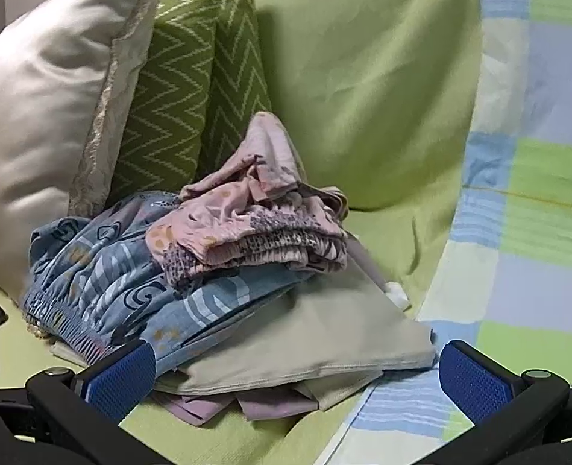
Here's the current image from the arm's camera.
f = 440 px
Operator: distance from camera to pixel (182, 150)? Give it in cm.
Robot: 54.1
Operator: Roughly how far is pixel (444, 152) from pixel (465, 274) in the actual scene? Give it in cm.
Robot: 20.8
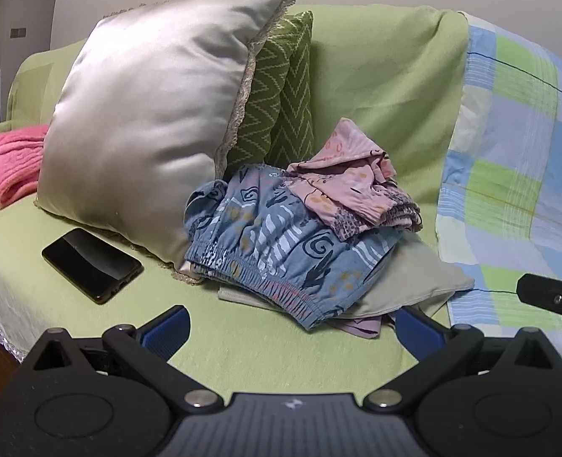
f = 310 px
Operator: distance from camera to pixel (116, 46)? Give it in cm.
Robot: 34.3
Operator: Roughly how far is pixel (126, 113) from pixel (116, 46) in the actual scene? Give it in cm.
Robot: 12.9
